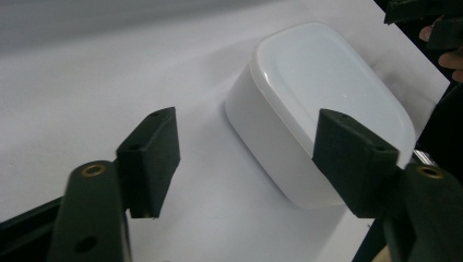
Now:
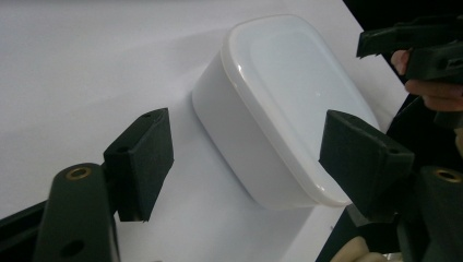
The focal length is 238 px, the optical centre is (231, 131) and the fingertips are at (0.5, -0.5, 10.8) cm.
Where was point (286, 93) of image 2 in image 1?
[312, 97]
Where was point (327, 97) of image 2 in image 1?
[354, 98]
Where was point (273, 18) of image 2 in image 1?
[297, 26]
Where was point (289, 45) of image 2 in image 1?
[314, 50]
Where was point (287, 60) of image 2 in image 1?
[312, 65]
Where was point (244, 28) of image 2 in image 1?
[270, 41]
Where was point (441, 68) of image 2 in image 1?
out of view
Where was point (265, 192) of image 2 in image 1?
[298, 191]
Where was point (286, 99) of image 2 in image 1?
[312, 103]
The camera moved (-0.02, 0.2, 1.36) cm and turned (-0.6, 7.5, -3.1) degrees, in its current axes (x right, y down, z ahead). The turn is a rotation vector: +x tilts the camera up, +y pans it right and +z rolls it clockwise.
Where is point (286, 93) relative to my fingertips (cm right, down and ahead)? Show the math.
Same point in image 1: (312, 97)
Lens distortion: small
With the camera's turn undone = (312, 97) rotated by (0.6, -7.5, 3.1) degrees = (280, 99)
Shift in x = 280 - 286 = -6 px, too small to triangulate
Depth ~ 14.1 cm
Right of the camera = (x - centre x) * depth / focal length = (286 - 231) * 14.1 / 238 = 3.3 cm
Down from the camera = (y - centre y) * depth / focal length = (93 - 131) * 14.1 / 238 = -2.3 cm
From the fingertips = (right, down, depth) - fingertips = (3.3, -2.3, 14.1) - (0.5, -0.5, 10.8) = (2.8, -1.8, 3.3) cm
Between the fingers? no
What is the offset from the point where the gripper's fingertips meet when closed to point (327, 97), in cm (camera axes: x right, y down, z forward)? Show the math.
Same point in image 1: (354, 98)
Lens distortion: small
With the camera's turn undone = (354, 98) rotated by (0.6, -7.5, 3.1) degrees = (319, 103)
Shift in x = 319 - 327 = -8 px, too small to triangulate
Depth ~ 16.5 cm
Right of the camera = (x - centre x) * depth / focal length = (327 - 231) * 16.5 / 238 = 6.7 cm
Down from the camera = (y - centre y) * depth / focal length = (97 - 131) * 16.5 / 238 = -2.4 cm
From the fingertips = (right, down, depth) - fingertips = (6.7, -2.4, 16.5) - (0.5, -0.5, 10.8) = (6.2, -1.9, 5.7) cm
Between the fingers? no
